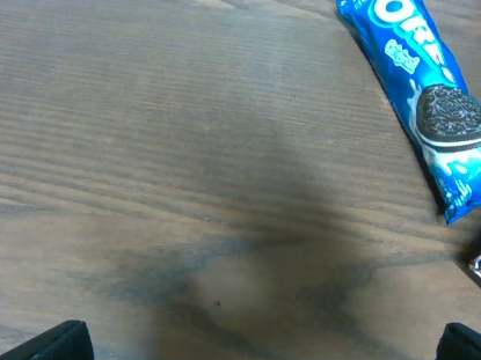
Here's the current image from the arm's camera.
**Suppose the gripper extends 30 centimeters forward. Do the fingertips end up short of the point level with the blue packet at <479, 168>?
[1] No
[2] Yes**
[1]

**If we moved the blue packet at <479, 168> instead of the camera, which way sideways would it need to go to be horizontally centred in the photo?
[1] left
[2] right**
[1]

